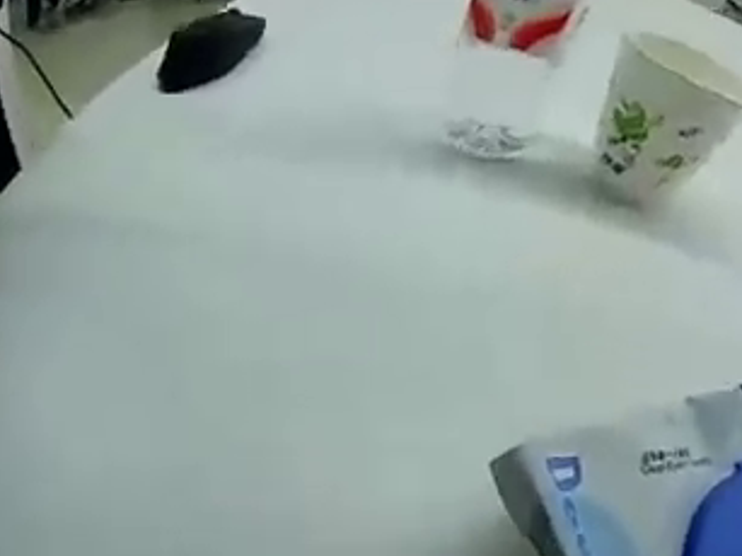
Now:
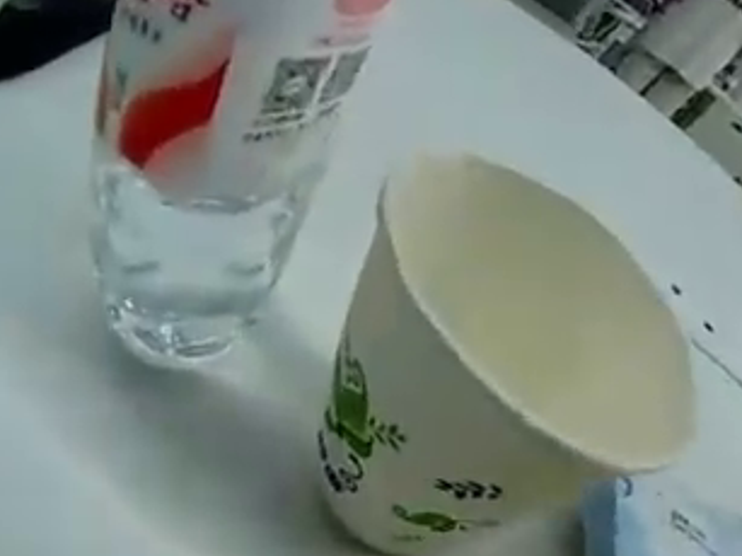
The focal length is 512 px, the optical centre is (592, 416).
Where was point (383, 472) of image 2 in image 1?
[649, 145]
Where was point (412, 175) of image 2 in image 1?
[626, 43]
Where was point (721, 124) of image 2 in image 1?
out of view
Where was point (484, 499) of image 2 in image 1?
[693, 138]
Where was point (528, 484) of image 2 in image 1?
[708, 125]
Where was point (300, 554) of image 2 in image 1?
[605, 213]
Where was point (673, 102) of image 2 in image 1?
out of view
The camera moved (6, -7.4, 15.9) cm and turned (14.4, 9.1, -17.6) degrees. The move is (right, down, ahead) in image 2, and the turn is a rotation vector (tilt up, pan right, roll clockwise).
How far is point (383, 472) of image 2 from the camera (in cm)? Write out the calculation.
Match in image 1: (649, 145)
Lens distortion: too large to triangulate
Estimated depth ≈ 9.1 cm
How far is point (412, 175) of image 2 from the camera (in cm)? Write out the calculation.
Match in image 1: (626, 43)
Lens distortion: too large to triangulate
Estimated depth ≈ 8.0 cm
